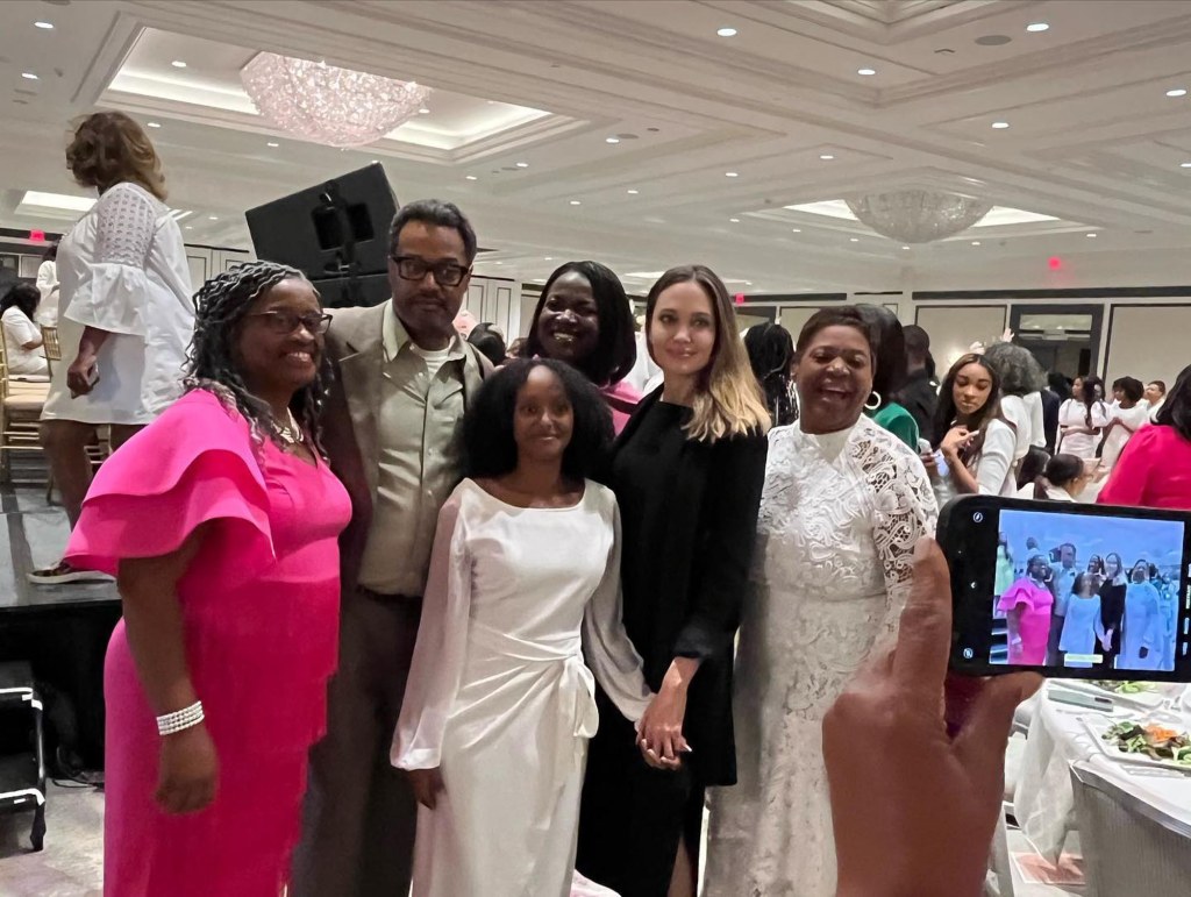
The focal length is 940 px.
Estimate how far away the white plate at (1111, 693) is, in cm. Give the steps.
Edge pixels: (1046, 691), (1176, 698)
Real span ~ 36.0 cm
Span in the image = sqrt((1176 - 1046)**2 + (698 - 691)**2) = 130 px
Distance from the camera = focal length * real span / span in the image = 940 * 36.0 / 130 = 260.3 cm
